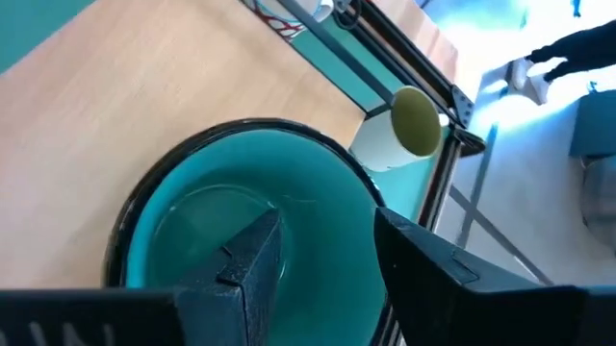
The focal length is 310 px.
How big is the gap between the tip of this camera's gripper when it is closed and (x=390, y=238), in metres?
0.022

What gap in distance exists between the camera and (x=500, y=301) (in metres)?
0.050

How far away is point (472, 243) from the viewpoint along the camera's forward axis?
157.9 cm

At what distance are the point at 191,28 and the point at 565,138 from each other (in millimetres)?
2920

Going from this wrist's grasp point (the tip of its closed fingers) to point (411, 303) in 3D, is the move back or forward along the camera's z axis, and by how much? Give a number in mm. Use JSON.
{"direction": "back", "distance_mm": 28}

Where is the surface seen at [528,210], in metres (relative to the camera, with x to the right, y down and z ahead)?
(1.358, 0.225, 1.906)

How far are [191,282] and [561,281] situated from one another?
8.466 feet

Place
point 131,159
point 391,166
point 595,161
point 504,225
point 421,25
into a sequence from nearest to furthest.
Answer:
point 131,159
point 391,166
point 421,25
point 504,225
point 595,161

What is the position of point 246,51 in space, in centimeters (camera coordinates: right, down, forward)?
(-4.4, -8.9, 22.9)

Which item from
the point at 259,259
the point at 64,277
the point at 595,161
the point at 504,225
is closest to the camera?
the point at 259,259

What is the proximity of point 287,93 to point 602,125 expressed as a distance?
280.0 cm

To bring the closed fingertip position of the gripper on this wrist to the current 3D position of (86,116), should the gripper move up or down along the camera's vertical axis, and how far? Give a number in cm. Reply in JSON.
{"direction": "up", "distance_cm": 5.0}

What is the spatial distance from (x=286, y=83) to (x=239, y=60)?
0.126 feet

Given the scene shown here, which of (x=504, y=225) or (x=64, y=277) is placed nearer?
(x=64, y=277)

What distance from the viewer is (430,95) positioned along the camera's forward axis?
51.2 centimetres

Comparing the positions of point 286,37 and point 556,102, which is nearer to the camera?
point 286,37

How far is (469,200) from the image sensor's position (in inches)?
64.07

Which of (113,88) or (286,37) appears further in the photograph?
(286,37)

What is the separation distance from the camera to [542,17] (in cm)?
208.2

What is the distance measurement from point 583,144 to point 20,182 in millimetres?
2917

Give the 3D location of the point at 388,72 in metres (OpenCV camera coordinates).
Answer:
(0.126, -0.156, 0.485)

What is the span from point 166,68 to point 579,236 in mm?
2850

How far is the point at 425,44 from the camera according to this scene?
54.2cm

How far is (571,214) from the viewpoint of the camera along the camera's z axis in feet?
7.093

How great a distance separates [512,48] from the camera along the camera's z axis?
1.964 metres

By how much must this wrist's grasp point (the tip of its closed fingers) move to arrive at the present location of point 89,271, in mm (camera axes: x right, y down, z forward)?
(-126, 33, 55)

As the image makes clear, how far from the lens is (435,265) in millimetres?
68
